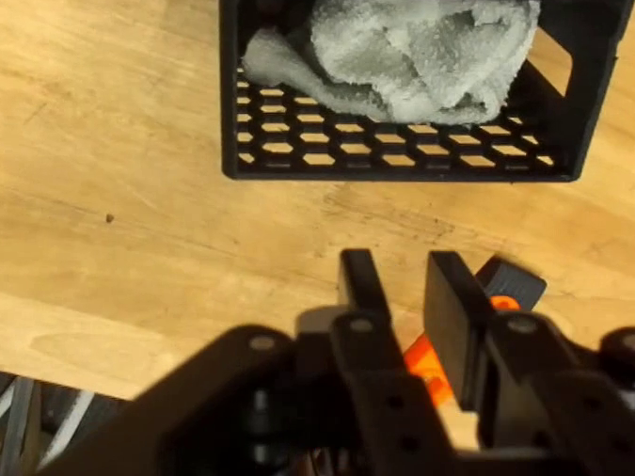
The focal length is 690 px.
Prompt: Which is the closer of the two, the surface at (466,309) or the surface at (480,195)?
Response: the surface at (466,309)

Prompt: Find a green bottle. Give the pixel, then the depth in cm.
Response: No green bottle in view, so I can't say.

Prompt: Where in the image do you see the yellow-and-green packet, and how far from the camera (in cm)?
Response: The camera can't see the yellow-and-green packet from here.

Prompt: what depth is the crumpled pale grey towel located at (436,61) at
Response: 25.5 cm

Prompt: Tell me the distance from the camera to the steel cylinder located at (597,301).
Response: I can't find the steel cylinder in this picture.

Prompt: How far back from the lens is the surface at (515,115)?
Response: 28.2 cm

